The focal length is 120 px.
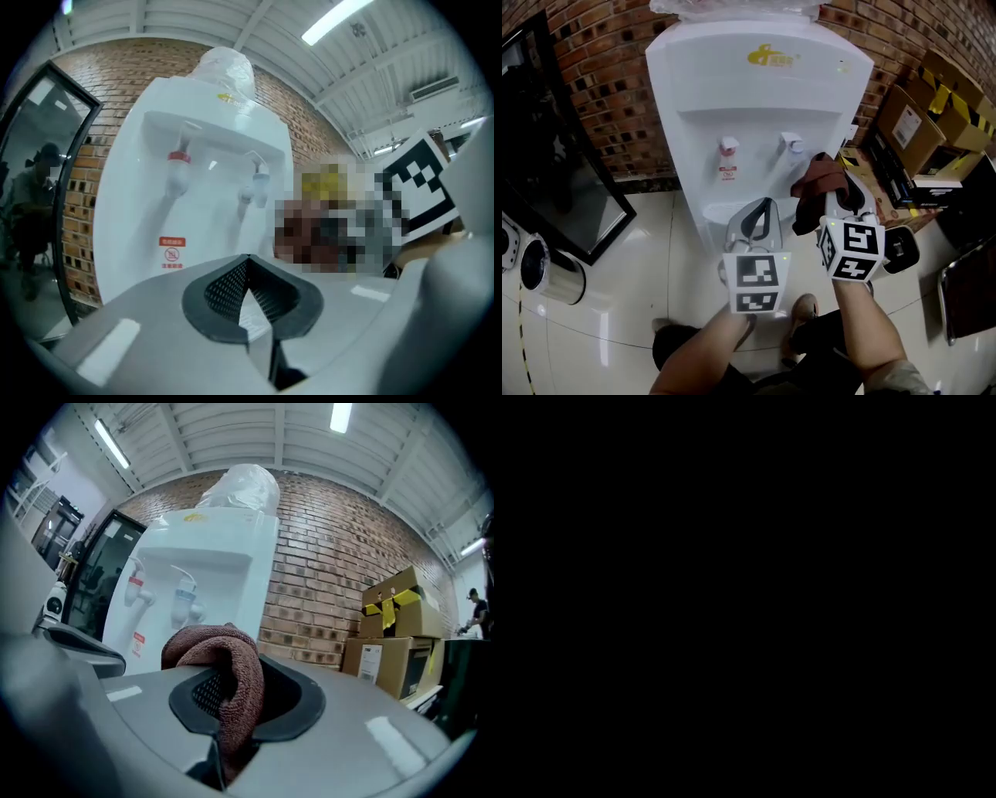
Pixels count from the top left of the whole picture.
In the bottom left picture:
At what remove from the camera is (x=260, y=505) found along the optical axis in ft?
0.928

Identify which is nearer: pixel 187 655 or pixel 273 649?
pixel 187 655

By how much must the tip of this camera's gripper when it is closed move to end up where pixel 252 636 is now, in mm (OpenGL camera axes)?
(12, 8, -20)

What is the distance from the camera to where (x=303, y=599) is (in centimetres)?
55.0

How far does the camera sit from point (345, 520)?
67.8 centimetres

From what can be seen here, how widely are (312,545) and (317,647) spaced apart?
0.573 m

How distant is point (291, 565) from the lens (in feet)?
1.978

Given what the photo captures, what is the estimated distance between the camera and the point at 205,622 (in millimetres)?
163

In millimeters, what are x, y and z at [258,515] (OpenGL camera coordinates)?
(17, 138, -172)

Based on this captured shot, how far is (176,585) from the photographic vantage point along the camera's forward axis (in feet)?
0.602

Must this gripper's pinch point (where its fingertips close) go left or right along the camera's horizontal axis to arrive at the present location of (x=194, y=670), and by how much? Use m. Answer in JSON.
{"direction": "left", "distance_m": 0.032}

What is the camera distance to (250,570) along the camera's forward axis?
0.148m

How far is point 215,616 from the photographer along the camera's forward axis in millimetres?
163

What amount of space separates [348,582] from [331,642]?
361 millimetres

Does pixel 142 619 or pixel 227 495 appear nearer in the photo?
pixel 142 619

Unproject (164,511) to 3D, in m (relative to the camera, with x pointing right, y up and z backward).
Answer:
(-0.867, 0.890, -0.885)

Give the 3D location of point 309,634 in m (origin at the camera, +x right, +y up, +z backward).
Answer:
(0.287, -0.175, -0.504)

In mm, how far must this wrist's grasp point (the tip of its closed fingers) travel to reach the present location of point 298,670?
56

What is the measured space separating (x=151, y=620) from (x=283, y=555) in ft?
2.119

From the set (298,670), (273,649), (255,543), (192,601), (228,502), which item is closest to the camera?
(298,670)

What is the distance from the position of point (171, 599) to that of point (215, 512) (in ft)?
0.571

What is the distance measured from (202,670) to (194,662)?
11 millimetres

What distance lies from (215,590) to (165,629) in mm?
106

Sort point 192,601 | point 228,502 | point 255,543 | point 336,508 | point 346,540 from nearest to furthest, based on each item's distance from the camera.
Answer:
point 192,601 < point 255,543 < point 228,502 < point 346,540 < point 336,508

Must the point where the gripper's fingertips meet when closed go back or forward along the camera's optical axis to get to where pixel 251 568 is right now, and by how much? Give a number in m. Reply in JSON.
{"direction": "forward", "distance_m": 0.042}

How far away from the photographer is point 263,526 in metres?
0.165
